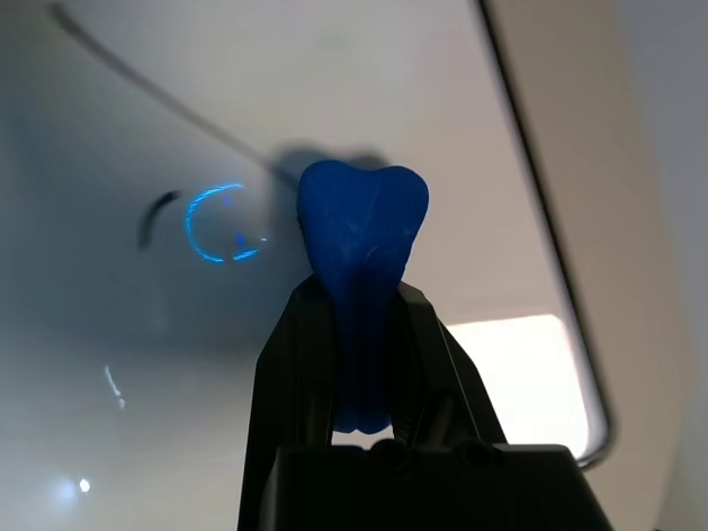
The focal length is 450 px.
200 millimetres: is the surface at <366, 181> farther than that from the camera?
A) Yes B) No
B
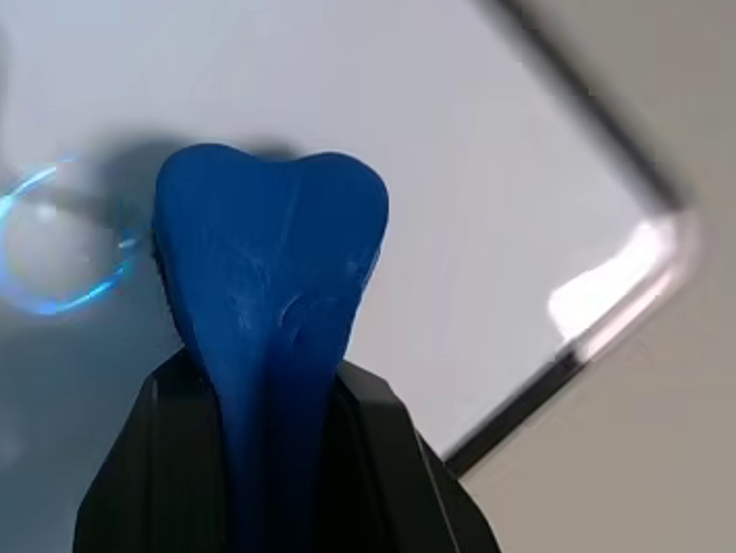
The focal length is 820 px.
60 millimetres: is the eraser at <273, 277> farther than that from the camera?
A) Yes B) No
A
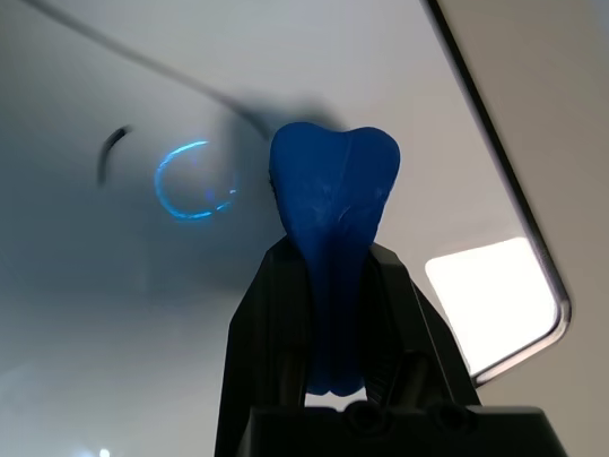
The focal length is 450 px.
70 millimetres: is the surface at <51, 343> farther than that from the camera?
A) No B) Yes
B
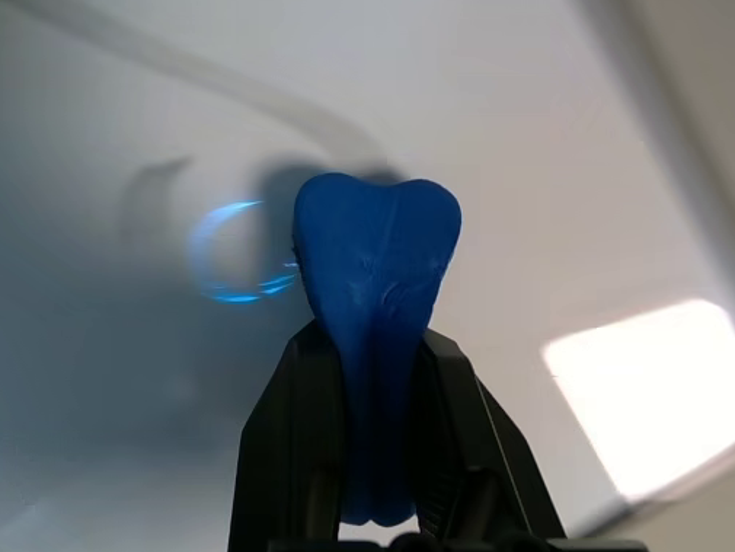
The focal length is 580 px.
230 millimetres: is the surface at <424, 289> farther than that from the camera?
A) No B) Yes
A
